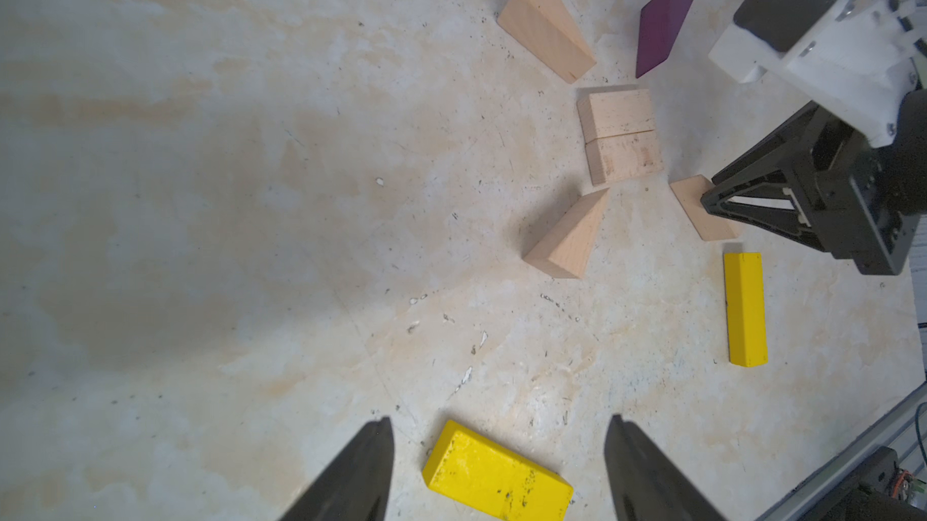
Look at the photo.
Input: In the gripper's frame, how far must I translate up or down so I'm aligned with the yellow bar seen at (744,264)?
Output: 6.2 cm down
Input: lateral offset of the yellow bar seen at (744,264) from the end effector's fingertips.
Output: 21.6 cm to the right
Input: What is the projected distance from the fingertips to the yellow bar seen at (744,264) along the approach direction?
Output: ~18.2 cm
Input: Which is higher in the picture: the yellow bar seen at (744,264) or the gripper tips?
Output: the yellow bar seen at (744,264)
